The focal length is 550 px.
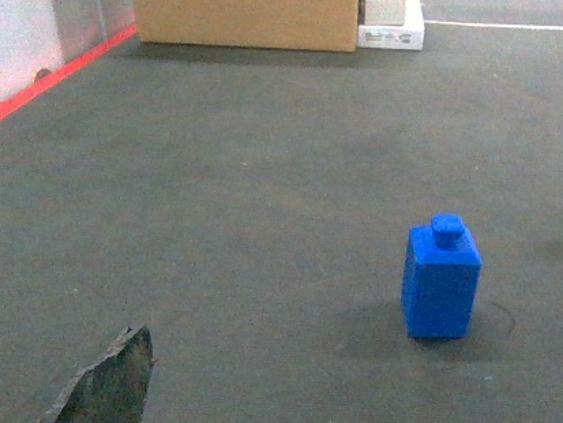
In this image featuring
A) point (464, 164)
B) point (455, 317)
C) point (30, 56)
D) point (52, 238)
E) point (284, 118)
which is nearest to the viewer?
point (455, 317)

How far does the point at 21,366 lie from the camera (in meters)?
0.40

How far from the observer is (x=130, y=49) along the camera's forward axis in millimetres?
1178

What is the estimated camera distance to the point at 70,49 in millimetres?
1127

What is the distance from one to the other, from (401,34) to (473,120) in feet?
1.39

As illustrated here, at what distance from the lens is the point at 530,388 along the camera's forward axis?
36.3 cm

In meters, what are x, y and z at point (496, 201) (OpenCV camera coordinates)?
(0.237, -0.011, 0.591)

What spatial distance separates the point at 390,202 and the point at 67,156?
0.41m

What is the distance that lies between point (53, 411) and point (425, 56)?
116.1 centimetres

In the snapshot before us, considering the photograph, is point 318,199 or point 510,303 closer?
point 510,303

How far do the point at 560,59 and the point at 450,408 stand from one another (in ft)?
3.35

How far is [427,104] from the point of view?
2.876 feet

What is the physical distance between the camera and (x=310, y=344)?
0.41 meters

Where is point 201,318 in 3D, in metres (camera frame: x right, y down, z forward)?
(-0.062, 0.084, 0.439)

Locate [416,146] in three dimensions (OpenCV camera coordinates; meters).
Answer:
(0.181, -0.087, 0.730)

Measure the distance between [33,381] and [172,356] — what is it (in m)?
0.09

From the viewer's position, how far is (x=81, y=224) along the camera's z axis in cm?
57.4

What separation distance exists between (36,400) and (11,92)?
38.56 inches

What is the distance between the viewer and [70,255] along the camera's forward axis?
0.52 metres

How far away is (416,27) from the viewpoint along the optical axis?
1.17 metres

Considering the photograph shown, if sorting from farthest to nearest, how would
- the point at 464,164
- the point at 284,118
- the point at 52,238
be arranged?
the point at 284,118 → the point at 464,164 → the point at 52,238

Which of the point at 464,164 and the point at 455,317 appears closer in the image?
the point at 455,317

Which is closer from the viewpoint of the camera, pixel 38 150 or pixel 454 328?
pixel 454 328
